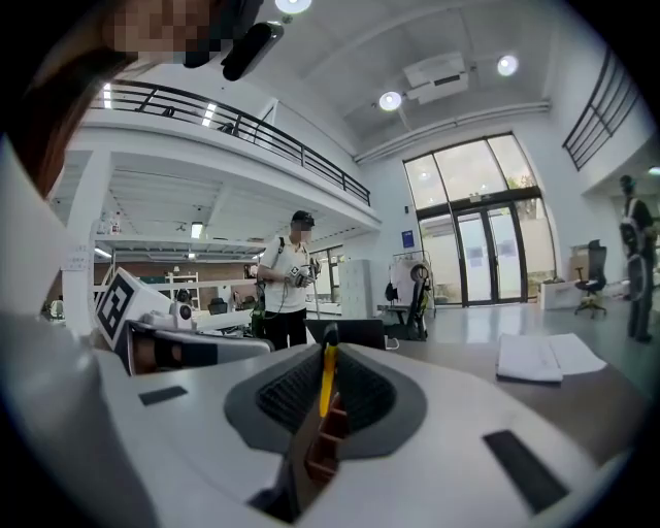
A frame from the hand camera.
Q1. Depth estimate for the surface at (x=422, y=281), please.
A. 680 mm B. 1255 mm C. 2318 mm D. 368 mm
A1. B

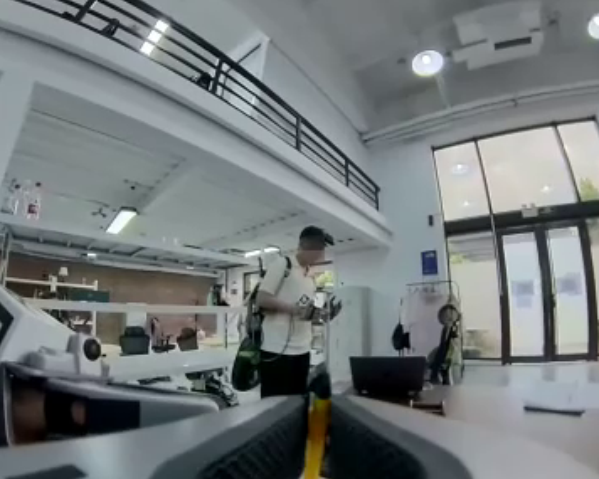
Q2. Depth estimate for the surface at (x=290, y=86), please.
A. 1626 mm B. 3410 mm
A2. B

